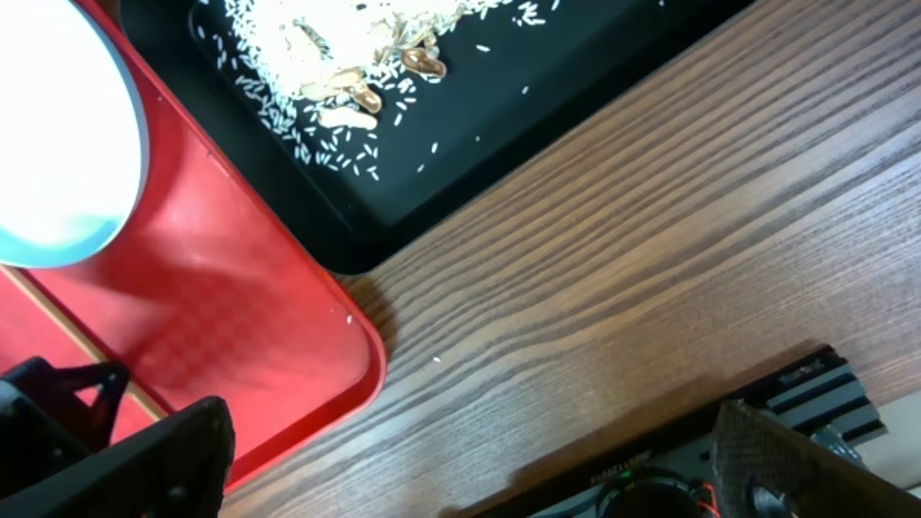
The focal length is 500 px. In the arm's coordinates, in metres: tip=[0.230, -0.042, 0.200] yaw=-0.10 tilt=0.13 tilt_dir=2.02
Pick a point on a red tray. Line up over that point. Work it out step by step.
Red tray: pixel (204, 299)
Going straight down, the gripper lands at: (499, 187)
Offset right in the image ≈ -0.200 m
Offset up in the image ≈ -0.081 m
Image right, in the arm's axes = (cos(yaw), sin(yaw)) = (cos(-0.10), sin(-0.10)) = (0.995, -0.100)
Image up, in the arm's axes = (-sin(yaw), cos(yaw)) = (0.100, 0.995)
Move = offset right × image right + offset up × image up = -0.200 × (0.995, -0.100) + (-0.081) × (0.100, 0.995) = (-0.207, -0.061) m
New position = tip + move = (0.230, -0.042) + (-0.207, -0.061) = (0.023, -0.103) m
Length of the move = √((-0.207)² + (-0.061)²) = 0.216 m
Lined up to begin with (within 0.02 m)? 0.216 ≥ 0.02, so no
